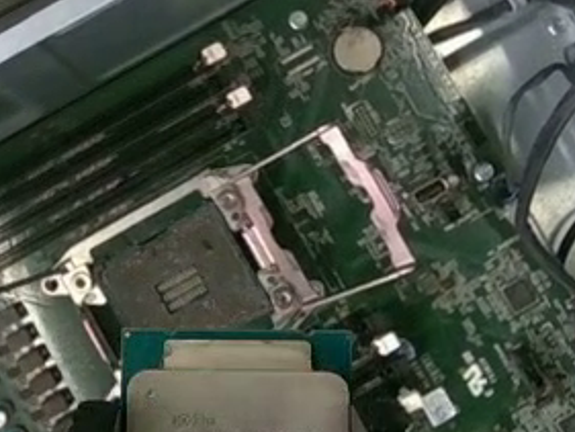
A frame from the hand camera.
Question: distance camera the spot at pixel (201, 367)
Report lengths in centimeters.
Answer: Around 16.2 centimeters.

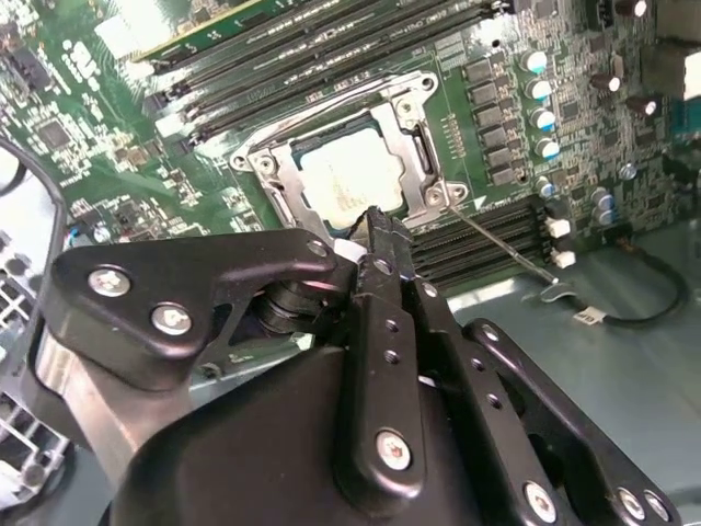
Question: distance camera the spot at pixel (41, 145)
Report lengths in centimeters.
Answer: Around 20.3 centimeters.

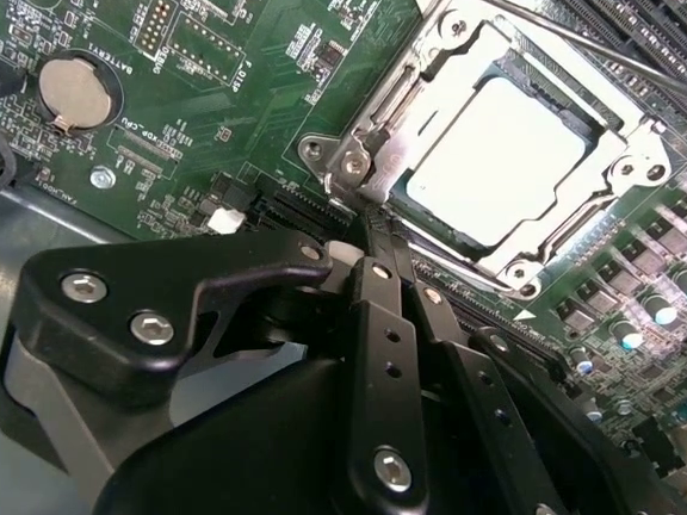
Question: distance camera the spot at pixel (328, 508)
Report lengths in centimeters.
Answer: Around 6.1 centimeters.

